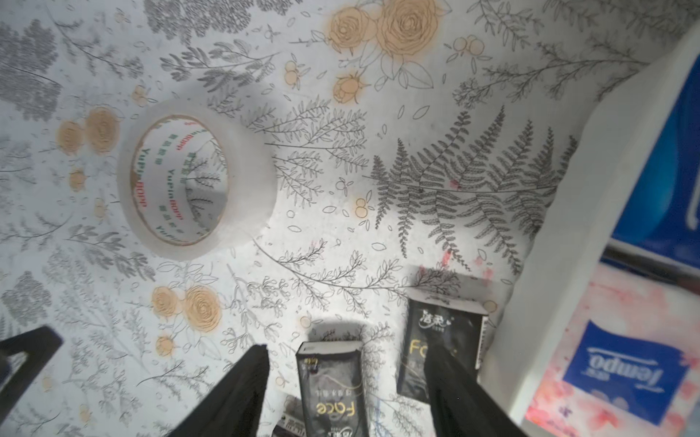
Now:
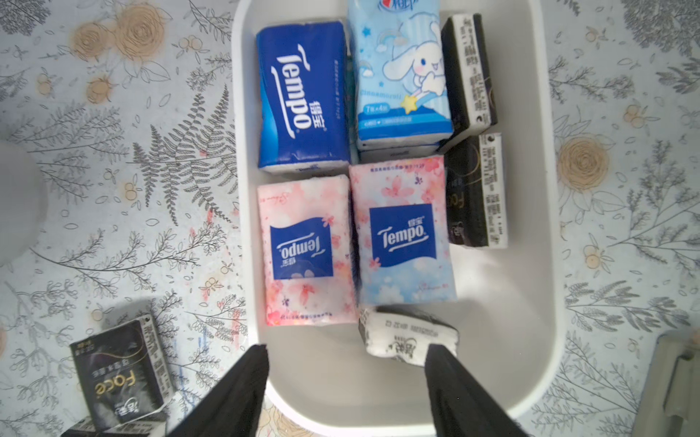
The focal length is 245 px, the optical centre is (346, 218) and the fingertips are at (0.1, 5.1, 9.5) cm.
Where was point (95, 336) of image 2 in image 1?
[320, 355]
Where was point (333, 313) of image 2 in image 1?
out of view
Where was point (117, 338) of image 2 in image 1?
[343, 366]
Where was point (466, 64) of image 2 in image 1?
out of view
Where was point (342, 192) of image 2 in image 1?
out of view
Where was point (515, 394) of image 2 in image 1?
out of view
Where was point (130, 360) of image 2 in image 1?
[352, 391]
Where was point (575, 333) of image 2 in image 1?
out of view
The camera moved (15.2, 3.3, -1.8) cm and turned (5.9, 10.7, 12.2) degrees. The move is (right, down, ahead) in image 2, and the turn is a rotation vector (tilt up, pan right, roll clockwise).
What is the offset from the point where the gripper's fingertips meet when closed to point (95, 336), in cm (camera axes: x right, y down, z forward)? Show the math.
In image 1: (320, 355)
Lens distortion: small
Corrected for the turn = (320, 355) rotated by (-5.9, -10.7, -12.2) degrees = (305, 402)
Parallax in x = 305 - 95 = 210 px
Pixels from centre = 305 - 346 = -41 px
Depth = (focal length * move right - pixels from centre * move ahead) / parallax = (245 * 15.2 - (-41) * (-1.8)) / 210 = (3724 - 73.8) / 210 = 3650.2 / 210 = 17.4 cm
Right of the camera ≈ -17.9 cm
Down from the camera ≈ 7.9 cm
From the fingertips = (right, down, depth) - fingertips = (-17.9, 7.9, 17.4) - (0.1, 5.1, 9.5) = (-18.0, 2.8, 7.9) cm
Is that point where the fingertips would close? no
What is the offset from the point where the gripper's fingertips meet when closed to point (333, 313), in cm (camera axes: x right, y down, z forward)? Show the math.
In image 1: out of view, so can't triangulate
Estimated depth ≈ 12.8 cm
Right of the camera ≈ -0.7 cm
Down from the camera ≈ 4.7 cm
From the fingertips = (right, down, depth) - fingertips = (-0.7, 4.7, 12.8) - (0.1, 5.1, 9.5) = (-0.8, -0.4, 3.3) cm
Is that point where the fingertips would close? no
